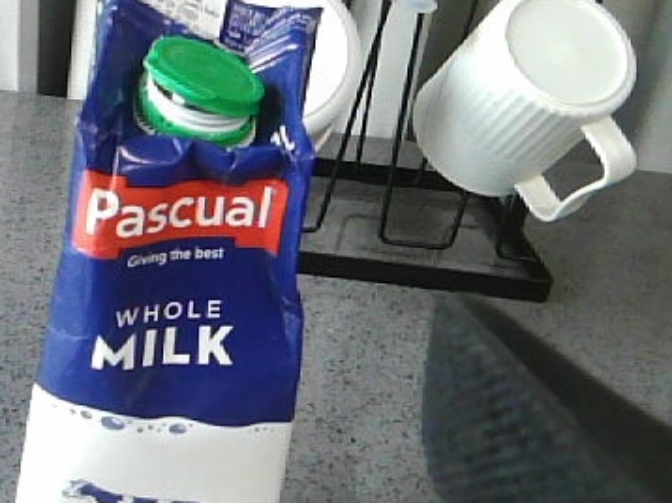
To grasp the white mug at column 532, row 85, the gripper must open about 9.8 cm.
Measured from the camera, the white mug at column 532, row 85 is 43.8 cm away.
